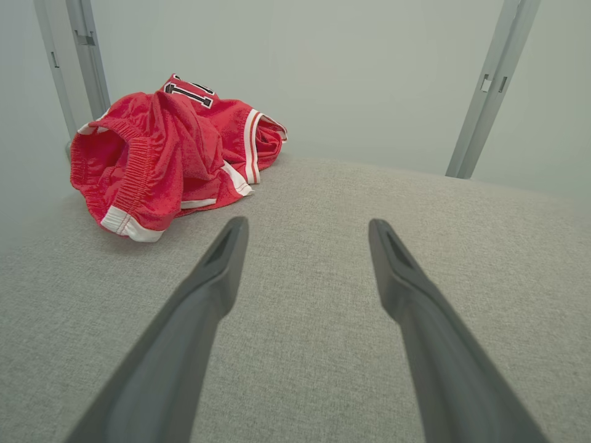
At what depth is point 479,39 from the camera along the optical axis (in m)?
0.620

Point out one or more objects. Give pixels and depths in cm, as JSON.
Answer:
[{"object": "red garment", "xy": [169, 160], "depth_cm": 26.5}]

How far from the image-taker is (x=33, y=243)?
28.4cm

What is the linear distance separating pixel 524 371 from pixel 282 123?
724 mm

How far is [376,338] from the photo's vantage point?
0.722 ft

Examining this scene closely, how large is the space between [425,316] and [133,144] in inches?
10.47

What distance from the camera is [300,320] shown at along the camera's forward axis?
0.751 feet

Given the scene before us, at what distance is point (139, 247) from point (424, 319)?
27.6 cm

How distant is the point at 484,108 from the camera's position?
27.56 inches

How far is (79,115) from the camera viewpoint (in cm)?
75.7

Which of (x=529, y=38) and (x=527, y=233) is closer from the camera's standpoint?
(x=527, y=233)

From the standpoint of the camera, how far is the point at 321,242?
0.298m

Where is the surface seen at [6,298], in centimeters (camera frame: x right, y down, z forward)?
(-22.9, 6.1, 23.2)

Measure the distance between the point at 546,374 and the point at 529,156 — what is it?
73.1 centimetres

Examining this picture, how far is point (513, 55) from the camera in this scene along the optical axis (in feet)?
2.066

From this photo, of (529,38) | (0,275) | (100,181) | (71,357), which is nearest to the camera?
(71,357)

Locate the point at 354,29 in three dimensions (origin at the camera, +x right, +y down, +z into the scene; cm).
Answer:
(13.2, -43.0, 65.2)
